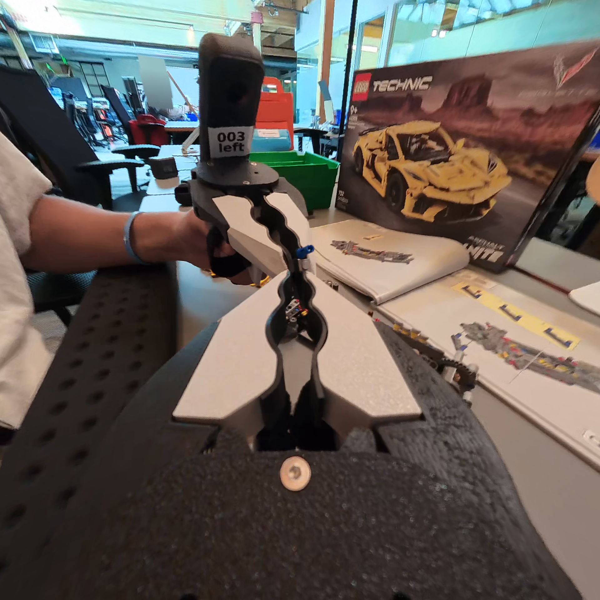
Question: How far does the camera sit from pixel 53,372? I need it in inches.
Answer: 8.1

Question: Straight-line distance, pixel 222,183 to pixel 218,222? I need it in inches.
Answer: 1.9

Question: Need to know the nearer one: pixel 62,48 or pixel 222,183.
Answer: pixel 222,183

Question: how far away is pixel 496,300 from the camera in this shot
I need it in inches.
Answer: 12.9

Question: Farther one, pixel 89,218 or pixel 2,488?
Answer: pixel 89,218

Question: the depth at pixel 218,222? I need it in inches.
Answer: 7.0

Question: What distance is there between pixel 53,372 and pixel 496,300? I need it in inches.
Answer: 18.8

